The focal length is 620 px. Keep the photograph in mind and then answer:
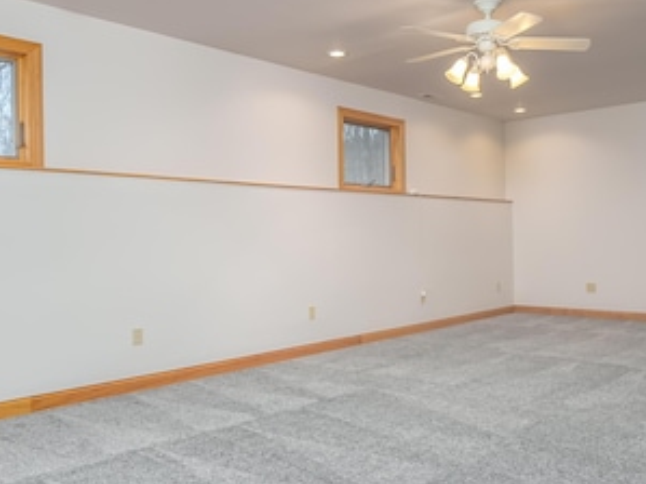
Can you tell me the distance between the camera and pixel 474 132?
738cm

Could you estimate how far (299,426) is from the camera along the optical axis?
340 cm

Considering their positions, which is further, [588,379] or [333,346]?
[333,346]

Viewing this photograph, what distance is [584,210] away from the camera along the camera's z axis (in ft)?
23.7

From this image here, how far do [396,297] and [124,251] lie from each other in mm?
2906

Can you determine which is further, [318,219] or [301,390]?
[318,219]

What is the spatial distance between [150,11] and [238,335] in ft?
8.03

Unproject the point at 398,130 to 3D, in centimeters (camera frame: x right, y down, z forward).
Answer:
(82, -117, 649)

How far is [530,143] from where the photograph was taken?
25.1ft

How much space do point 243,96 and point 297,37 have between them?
76 cm

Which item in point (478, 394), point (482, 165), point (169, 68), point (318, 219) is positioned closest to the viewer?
point (478, 394)

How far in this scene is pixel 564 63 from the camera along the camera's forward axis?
5.13 m

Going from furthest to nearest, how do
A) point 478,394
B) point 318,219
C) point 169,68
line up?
point 318,219
point 169,68
point 478,394

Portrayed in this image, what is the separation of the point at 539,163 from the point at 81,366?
5739 mm

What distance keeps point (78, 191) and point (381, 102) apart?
10.5 ft

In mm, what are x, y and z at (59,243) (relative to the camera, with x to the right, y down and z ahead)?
(-1648, 7, 4114)

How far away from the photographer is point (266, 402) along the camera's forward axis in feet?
12.9

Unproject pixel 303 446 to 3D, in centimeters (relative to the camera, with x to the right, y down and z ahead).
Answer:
(-8, 100, 308)

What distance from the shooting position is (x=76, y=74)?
425 cm

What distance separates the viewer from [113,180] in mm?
4361

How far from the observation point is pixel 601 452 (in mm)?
2806

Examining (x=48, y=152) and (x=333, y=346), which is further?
(x=333, y=346)

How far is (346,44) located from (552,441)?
319cm
